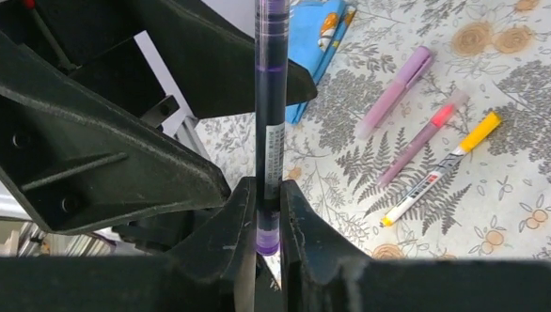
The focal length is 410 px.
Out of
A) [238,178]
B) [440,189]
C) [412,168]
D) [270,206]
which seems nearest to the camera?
[270,206]

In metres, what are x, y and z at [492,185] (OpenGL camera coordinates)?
(0.181, -0.025, -0.340)

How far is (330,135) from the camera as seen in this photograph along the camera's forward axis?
496 millimetres

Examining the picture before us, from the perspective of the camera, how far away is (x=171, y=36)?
187 mm

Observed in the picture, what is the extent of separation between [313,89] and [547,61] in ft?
0.927

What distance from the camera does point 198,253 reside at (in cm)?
8.1

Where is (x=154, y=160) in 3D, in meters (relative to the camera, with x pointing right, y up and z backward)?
(-0.037, -0.001, -0.126)

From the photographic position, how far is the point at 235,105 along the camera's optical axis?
0.195 metres

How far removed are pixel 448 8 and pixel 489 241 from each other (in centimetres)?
25.3

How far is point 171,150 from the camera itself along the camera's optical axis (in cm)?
12.3

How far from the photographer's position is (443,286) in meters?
0.033

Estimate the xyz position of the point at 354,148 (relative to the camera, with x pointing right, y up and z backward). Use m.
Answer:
(0.090, 0.008, -0.461)

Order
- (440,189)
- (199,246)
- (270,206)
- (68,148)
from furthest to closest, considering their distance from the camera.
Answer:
(440,189)
(68,148)
(270,206)
(199,246)

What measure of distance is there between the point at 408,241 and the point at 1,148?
33.1cm

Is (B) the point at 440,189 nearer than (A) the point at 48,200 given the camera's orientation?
No

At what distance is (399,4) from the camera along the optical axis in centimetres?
49.1

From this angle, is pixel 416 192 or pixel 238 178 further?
pixel 238 178

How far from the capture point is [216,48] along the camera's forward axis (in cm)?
17.9

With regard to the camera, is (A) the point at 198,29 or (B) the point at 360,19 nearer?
(A) the point at 198,29

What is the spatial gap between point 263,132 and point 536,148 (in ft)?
0.951

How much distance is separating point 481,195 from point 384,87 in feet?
0.556

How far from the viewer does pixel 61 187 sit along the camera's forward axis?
15.6cm

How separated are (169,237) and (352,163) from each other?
0.752ft
